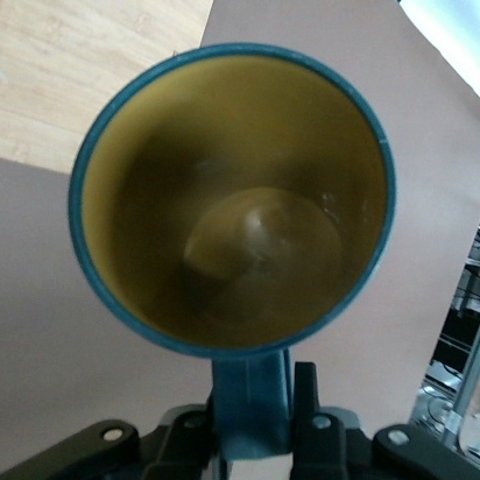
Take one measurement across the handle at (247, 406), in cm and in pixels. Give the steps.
Actual span ≈ 2.0 cm
Opposite edges: (213, 409), (291, 403)
Span in the image = sqrt((291 - 213)^2 + (409 - 403)^2) = 78 px
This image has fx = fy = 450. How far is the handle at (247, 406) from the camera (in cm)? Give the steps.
Depth = focal length * actual span / span in the image = 450 * 2.0 / 78 = 11.5 cm
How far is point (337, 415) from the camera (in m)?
0.123
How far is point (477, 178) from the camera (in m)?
1.213
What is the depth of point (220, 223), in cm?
14.6
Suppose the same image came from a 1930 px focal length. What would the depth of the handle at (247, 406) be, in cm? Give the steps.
Depth = focal length * actual span / span in the image = 1930 * 2.0 / 78 = 49.5 cm
